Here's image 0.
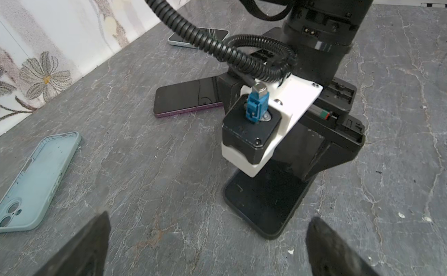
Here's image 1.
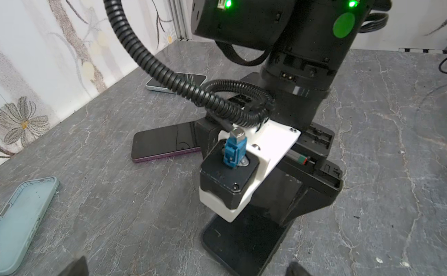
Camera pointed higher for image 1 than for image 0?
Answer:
yes
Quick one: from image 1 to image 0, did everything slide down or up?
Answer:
up
